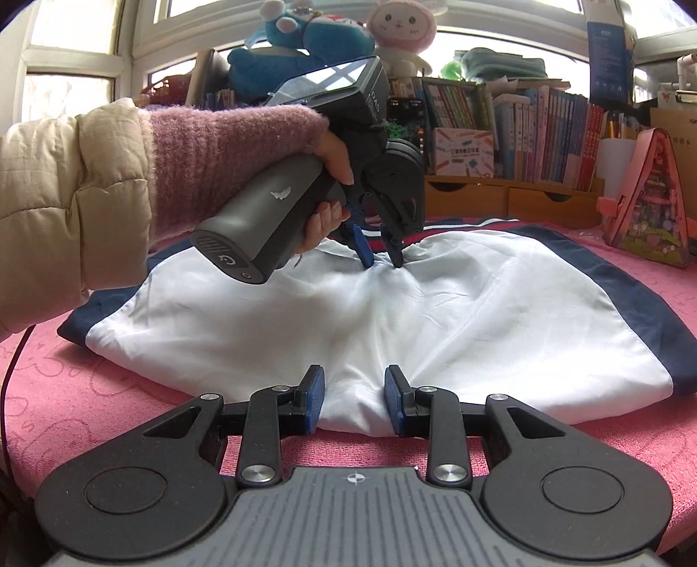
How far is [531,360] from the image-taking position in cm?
15.9

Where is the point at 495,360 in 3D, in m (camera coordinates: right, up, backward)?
(0.075, -0.032, -0.162)

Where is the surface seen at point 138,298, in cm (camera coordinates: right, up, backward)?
(-17.1, 0.1, -21.5)

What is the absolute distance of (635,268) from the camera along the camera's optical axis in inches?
13.86

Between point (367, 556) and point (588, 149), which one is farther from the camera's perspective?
point (588, 149)

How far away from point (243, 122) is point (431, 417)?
13.7 centimetres

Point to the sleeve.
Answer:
(79, 205)

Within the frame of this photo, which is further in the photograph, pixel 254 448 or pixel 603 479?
pixel 254 448

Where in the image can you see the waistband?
(462,225)

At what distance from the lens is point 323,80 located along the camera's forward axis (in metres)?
0.169

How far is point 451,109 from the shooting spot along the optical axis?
1.881 feet

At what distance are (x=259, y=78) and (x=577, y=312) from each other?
2.128ft

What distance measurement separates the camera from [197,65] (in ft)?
1.570

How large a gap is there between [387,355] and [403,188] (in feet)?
0.393

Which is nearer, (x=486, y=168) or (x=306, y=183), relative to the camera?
(x=306, y=183)

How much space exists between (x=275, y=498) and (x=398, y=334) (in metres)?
0.145

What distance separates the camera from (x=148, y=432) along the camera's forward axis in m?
0.065

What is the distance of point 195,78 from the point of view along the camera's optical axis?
488 millimetres

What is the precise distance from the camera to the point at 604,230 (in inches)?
19.19
